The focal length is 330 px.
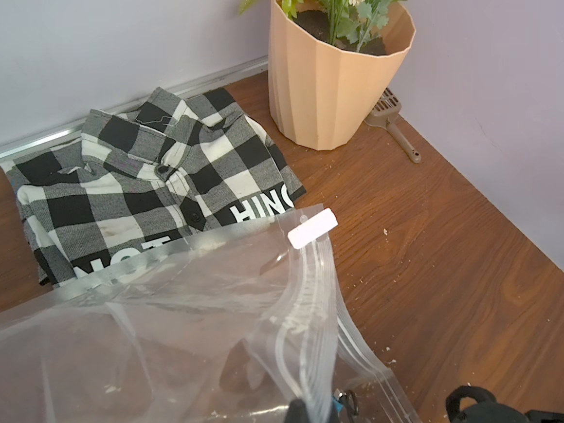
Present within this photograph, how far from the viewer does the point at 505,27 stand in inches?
18.03

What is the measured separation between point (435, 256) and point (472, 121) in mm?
246

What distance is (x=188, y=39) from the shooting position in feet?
1.656

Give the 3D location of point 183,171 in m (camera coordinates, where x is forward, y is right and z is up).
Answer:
(0.451, -0.131, 0.049)

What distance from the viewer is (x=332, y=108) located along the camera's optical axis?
0.451 m

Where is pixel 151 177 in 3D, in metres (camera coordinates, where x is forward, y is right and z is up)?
(0.444, -0.169, 0.040)

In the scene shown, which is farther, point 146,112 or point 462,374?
point 146,112

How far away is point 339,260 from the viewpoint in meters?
0.452

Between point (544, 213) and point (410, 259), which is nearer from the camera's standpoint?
point (410, 259)

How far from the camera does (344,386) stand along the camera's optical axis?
1.222ft

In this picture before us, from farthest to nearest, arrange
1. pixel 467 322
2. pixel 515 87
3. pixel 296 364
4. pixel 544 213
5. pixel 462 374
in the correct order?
pixel 544 213, pixel 515 87, pixel 467 322, pixel 462 374, pixel 296 364

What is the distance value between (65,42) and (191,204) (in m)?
0.229

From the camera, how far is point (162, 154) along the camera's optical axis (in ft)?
1.467

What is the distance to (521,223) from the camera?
0.562 meters

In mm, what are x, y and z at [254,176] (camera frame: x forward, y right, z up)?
(450, -35, 43)

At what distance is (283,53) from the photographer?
0.419 meters

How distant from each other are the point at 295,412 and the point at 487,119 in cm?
60.4

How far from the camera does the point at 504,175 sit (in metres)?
0.550

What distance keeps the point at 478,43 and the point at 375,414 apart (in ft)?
1.719

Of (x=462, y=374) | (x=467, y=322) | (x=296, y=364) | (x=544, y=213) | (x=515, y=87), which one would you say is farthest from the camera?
(x=544, y=213)

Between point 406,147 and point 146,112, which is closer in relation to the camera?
point 146,112

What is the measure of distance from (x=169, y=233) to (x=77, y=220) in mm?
94

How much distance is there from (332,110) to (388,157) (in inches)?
6.46
